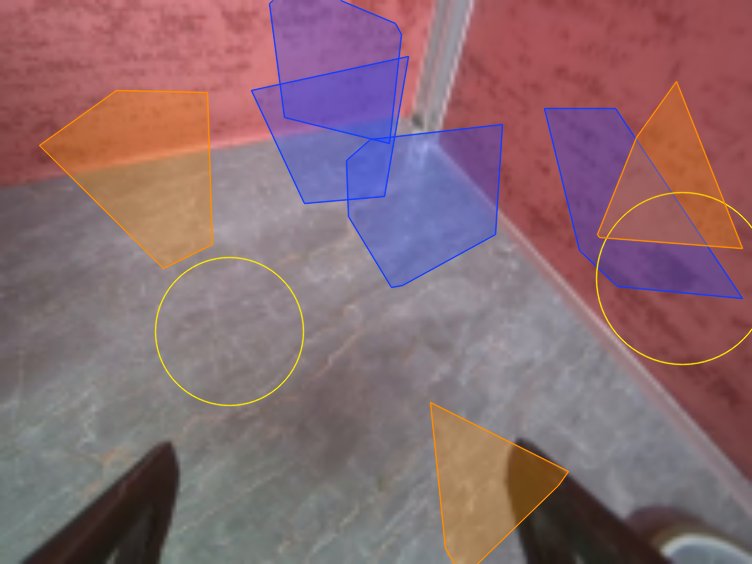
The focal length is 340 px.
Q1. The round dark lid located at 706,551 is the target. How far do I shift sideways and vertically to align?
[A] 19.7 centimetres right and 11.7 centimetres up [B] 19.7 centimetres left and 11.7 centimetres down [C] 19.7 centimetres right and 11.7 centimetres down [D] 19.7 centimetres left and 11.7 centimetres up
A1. C

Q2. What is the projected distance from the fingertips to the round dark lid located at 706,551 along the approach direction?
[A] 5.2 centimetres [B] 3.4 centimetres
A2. B

